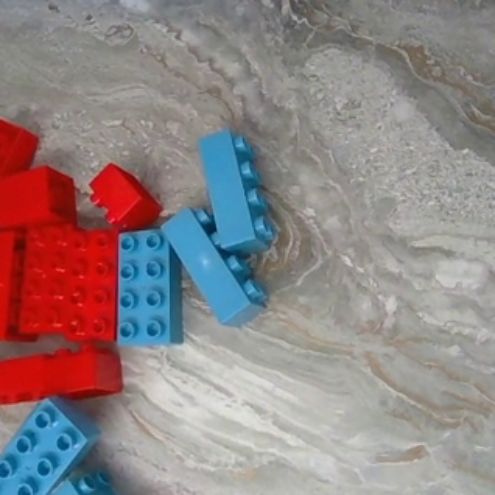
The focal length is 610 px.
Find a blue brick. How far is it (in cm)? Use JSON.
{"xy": [150, 296], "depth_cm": 33.4}
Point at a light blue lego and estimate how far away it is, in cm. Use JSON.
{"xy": [56, 436], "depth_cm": 30.5}
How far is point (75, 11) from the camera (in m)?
0.434
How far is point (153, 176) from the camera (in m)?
0.377
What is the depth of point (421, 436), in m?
0.290
